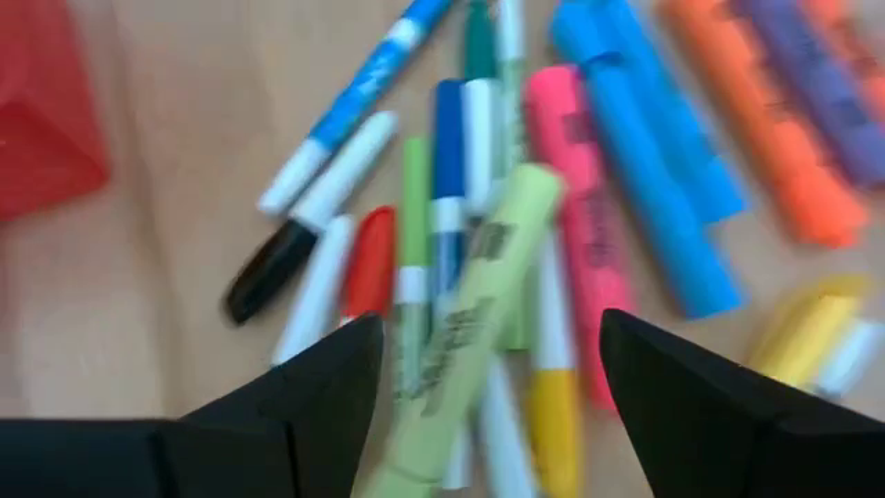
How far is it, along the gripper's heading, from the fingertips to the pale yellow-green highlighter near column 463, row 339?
1.3 cm

